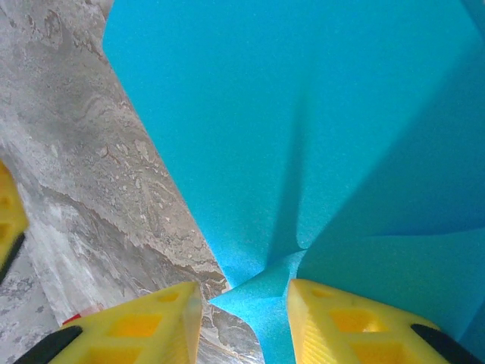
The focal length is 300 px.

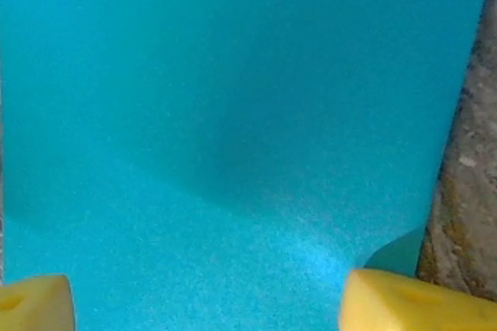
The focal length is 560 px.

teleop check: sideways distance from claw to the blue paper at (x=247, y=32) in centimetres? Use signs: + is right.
0.6

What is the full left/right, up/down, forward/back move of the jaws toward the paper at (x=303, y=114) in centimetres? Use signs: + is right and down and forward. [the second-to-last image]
1.3, -5.7, 0.0

